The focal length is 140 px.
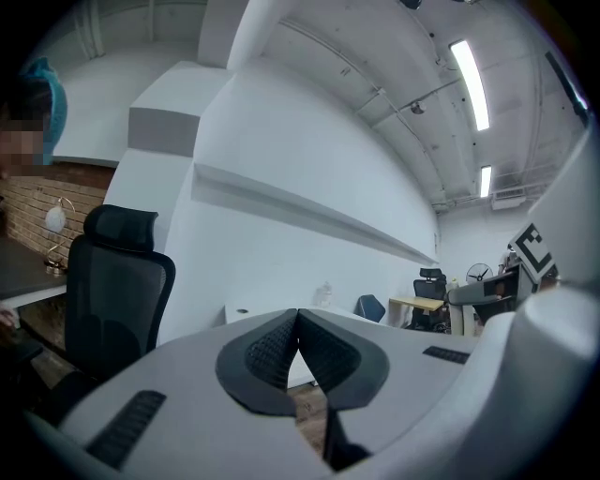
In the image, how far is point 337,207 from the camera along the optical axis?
964mm

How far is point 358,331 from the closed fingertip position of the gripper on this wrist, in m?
0.047

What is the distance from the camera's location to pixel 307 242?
3.293 feet

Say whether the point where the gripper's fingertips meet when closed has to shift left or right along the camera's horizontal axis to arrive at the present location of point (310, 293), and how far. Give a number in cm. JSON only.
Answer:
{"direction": "right", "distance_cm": 7.8}

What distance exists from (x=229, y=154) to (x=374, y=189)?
1.279 meters

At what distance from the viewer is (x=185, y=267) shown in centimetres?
62.6

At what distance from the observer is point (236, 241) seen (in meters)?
0.772

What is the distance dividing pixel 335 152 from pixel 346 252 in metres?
0.849

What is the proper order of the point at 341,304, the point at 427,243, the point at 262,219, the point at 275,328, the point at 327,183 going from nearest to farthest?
the point at 275,328 < the point at 262,219 < the point at 327,183 < the point at 341,304 < the point at 427,243

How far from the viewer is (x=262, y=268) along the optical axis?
83.3 centimetres

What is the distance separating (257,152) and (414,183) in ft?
9.375

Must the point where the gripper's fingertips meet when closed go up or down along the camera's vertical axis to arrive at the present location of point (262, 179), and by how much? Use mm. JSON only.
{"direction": "up", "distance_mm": 379}

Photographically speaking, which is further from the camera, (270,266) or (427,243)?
(427,243)

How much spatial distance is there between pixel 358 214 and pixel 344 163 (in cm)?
44.2

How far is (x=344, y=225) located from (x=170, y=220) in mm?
1188

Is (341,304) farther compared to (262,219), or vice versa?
(341,304)

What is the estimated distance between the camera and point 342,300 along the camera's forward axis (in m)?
1.134

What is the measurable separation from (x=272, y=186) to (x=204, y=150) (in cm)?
40.4

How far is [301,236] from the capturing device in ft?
3.217

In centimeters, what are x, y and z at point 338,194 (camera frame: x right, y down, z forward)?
(29.1, -33.4, 98.1)

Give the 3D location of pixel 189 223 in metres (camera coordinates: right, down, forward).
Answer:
(-0.590, -0.091, 0.654)

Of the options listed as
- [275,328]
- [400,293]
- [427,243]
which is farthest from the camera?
[427,243]

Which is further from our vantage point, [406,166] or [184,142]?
[406,166]

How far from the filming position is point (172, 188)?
1.557 feet

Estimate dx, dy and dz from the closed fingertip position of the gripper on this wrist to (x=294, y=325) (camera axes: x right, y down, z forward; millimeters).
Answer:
(-11, 12, -12)

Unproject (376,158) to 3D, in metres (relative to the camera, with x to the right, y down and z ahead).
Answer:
(0.907, -0.955, 1.401)

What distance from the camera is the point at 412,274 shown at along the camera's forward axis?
1.958 metres
